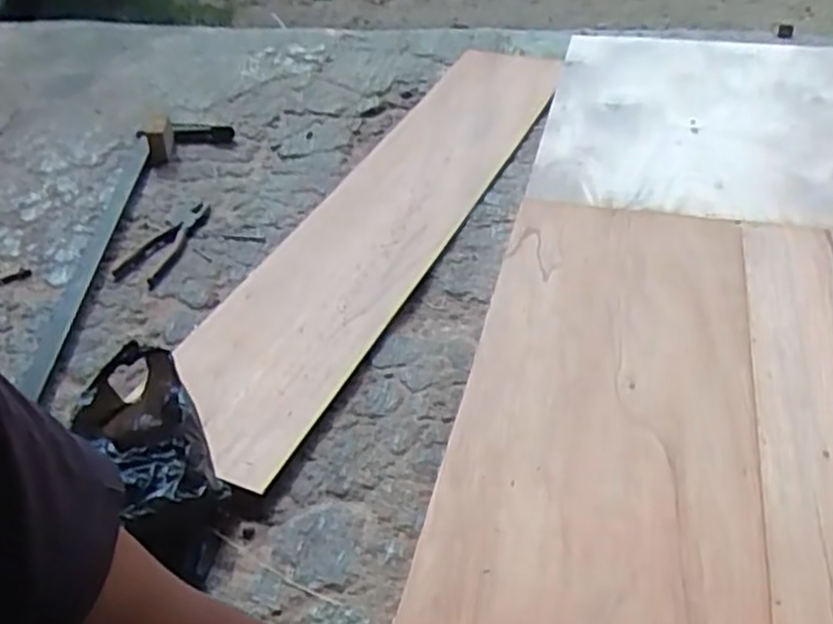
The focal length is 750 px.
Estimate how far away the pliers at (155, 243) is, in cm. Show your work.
Edge pixels: (124, 276), (199, 202)
Actual size across the line of sight ≈ 15.4 cm
Size in the image = √((199 - 124)² + (276 - 202)²) = 105 px
Distance = focal length × actual size / size in the image = 750 × 15.4 / 105 = 110.0 cm
